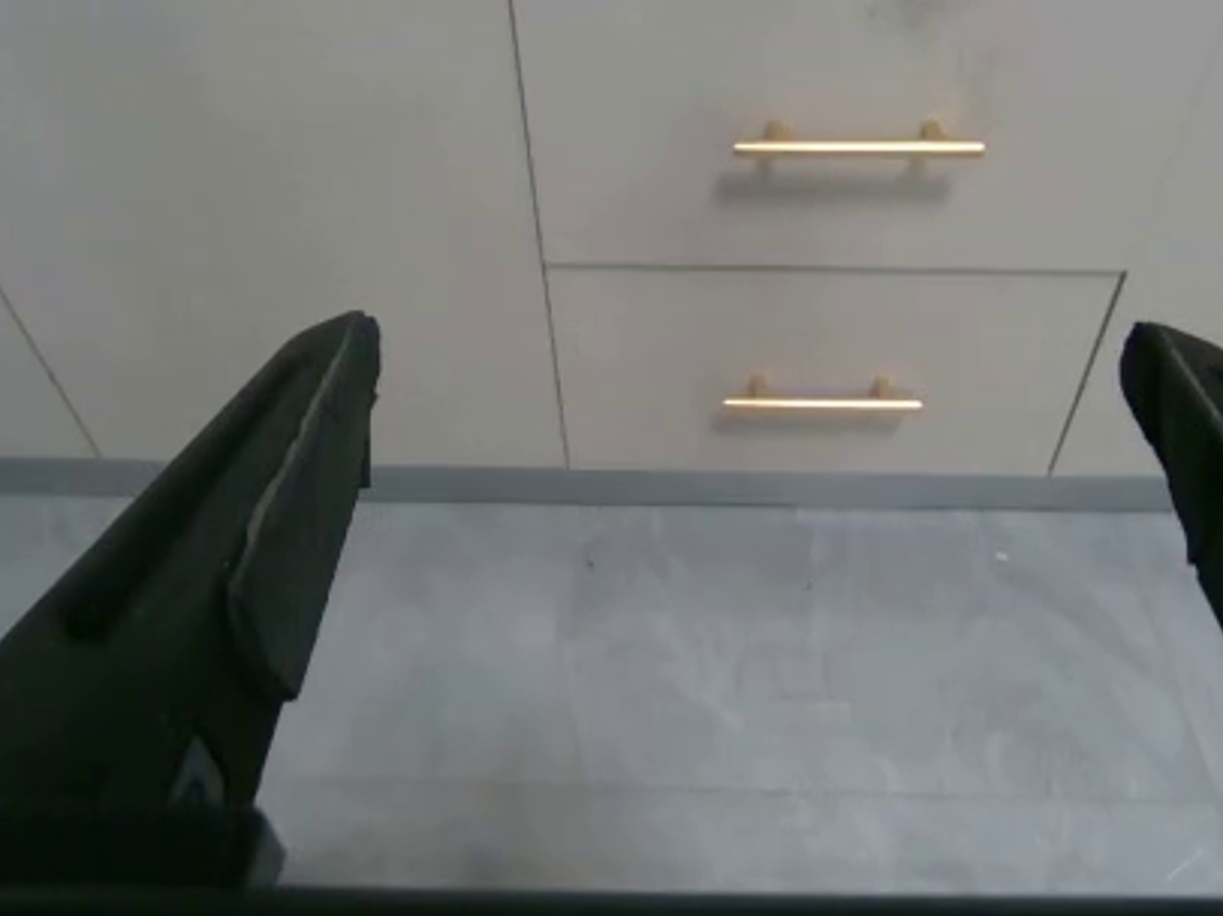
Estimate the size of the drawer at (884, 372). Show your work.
Real size ~ 44.0 cm
Opposite edges: (557, 368), (1081, 375)
Size in the image = sqrt((1081 - 557)**2 + (375 - 368)**2) = 524 px
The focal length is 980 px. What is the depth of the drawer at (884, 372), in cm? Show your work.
Distance from the camera = focal length * real size / size in the image = 980 * 44.0 / 524 = 82.3 cm
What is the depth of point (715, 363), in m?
0.81
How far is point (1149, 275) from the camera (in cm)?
75.2
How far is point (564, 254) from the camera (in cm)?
72.4
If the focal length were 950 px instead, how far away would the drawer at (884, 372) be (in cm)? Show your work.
Distance from the camera = focal length * real size / size in the image = 950 * 44.0 / 524 = 79.8 cm
